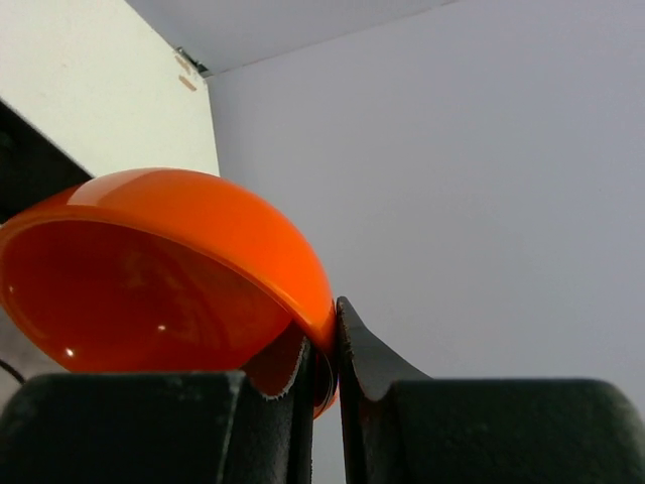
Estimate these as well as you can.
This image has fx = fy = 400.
**Calculate the distance from the orange bowl @ (161,262) to the spot at pixel (196,190). A rough figure will do.**
approx. 0.07m

**Calculate the distance from the spot at pixel (178,273) to the spot at pixel (159,317). A rough figure will do.**
approx. 0.02m

**Calculate the distance from the spot at pixel (349,27) to the spot at pixel (390,79). A rough figure will do.**
approx. 0.08m

**Calculate the distance from the spot at pixel (618,362) to the spot at pixel (127,45). A rough figure will do.**
approx. 0.51m

